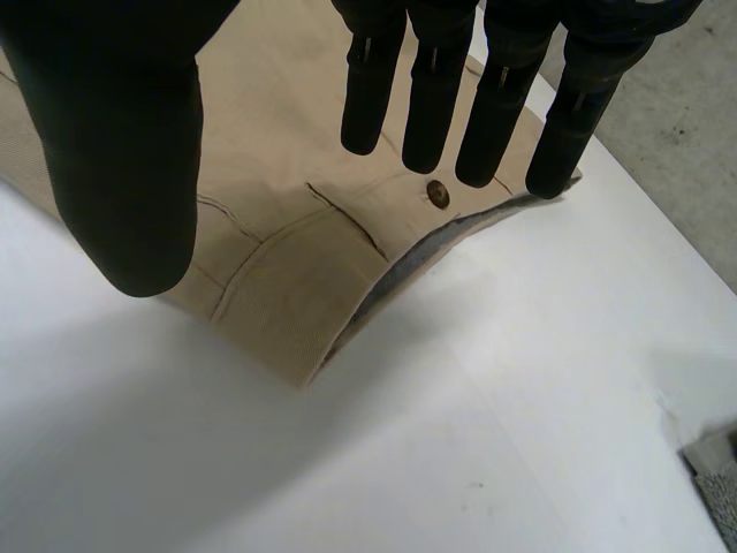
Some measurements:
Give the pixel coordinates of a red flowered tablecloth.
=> This photo doesn't show any red flowered tablecloth.
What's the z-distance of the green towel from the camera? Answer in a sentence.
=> I don't see any green towel in this image.
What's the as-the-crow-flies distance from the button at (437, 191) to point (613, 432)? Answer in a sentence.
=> Going straight from the button at (437, 191) to point (613, 432) covers 17.3cm.
